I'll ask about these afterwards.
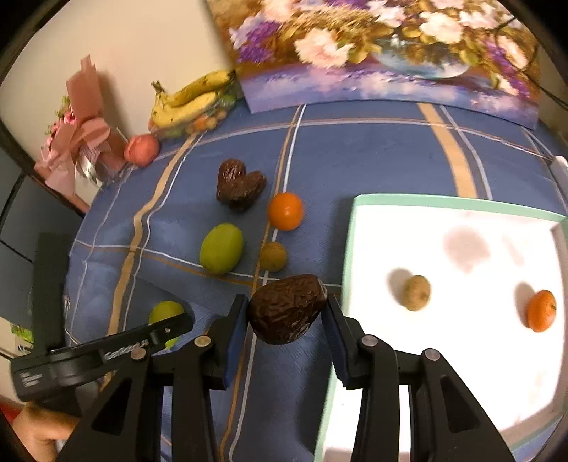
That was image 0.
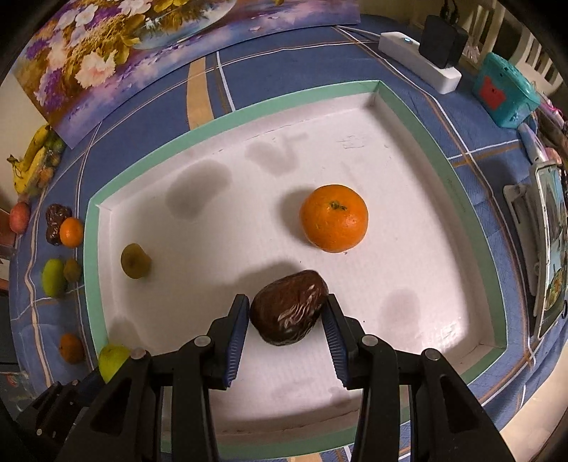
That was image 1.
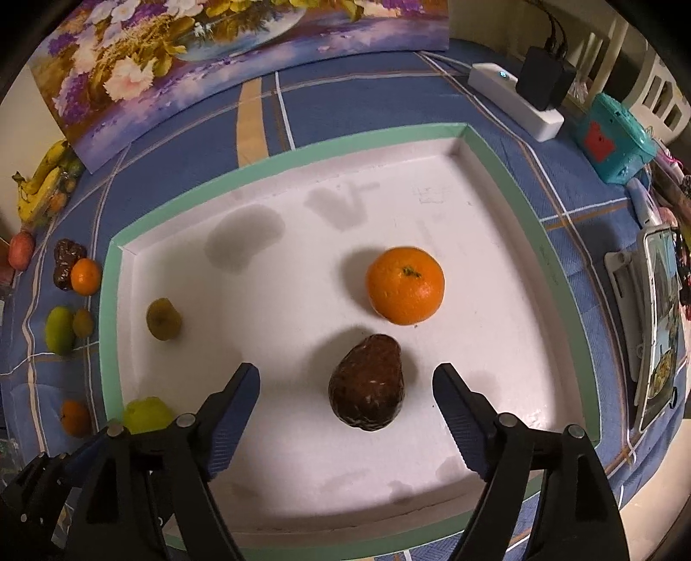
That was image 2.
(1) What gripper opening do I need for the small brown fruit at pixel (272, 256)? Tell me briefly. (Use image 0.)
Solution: Around 25 mm across.
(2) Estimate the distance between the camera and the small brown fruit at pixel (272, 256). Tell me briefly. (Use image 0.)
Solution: I'd say 184 mm.
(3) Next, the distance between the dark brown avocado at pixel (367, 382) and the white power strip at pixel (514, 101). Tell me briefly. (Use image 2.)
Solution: Approximately 294 mm.
